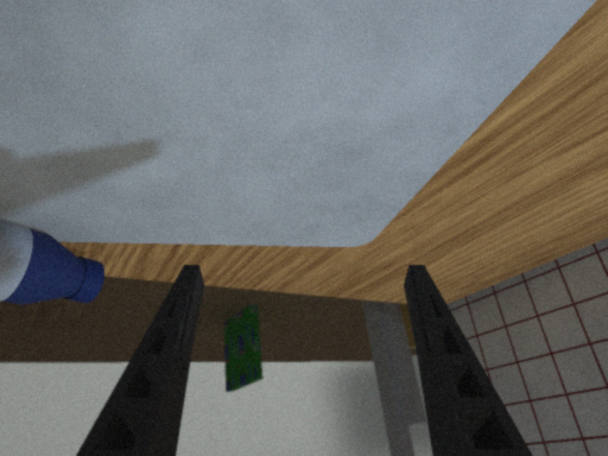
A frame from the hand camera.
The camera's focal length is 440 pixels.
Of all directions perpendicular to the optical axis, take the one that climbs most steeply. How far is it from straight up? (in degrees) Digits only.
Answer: 27
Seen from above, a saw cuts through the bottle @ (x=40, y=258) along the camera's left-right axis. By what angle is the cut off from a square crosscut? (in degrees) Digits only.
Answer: 32
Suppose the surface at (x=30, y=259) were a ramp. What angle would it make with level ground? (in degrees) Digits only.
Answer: 77
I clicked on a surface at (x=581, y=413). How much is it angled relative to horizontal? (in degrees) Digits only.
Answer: 90
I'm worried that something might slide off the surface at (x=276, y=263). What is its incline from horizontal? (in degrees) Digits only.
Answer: 0
